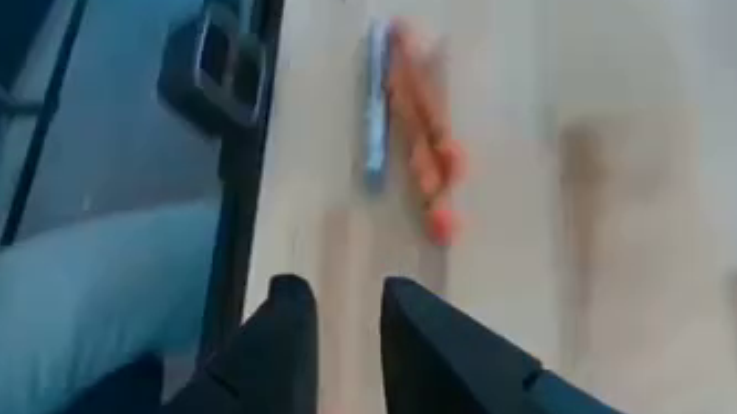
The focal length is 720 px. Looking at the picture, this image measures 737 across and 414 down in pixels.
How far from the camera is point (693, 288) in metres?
0.232

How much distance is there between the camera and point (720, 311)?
0.225 m

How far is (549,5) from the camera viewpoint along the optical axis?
0.999 ft

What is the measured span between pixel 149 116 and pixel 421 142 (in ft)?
5.459

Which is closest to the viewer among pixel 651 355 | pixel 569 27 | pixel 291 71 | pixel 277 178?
pixel 651 355

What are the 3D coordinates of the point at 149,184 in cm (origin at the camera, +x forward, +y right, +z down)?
(170.8, -53.5, -5.4)

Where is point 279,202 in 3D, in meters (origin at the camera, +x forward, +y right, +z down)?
(0.329, -0.041, -0.002)

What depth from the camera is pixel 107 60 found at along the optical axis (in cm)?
208.5

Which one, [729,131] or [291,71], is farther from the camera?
[291,71]

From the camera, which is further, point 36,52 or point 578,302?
point 36,52

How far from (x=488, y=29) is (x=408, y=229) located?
9.5cm

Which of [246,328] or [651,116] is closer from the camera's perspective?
[246,328]

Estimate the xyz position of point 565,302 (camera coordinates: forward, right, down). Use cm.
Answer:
(24.8, 6.4, 3.1)

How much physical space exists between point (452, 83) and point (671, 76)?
85mm

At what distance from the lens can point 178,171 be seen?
5.496 feet

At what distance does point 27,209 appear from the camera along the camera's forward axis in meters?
1.955

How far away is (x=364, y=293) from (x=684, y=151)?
4.88 inches

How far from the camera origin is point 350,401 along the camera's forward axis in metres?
0.269

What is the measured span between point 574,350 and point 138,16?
2106mm

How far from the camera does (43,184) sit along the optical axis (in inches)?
77.76

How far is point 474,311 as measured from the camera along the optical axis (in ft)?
0.858

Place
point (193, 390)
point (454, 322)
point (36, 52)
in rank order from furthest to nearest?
1. point (36, 52)
2. point (454, 322)
3. point (193, 390)

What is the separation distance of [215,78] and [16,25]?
225.8cm
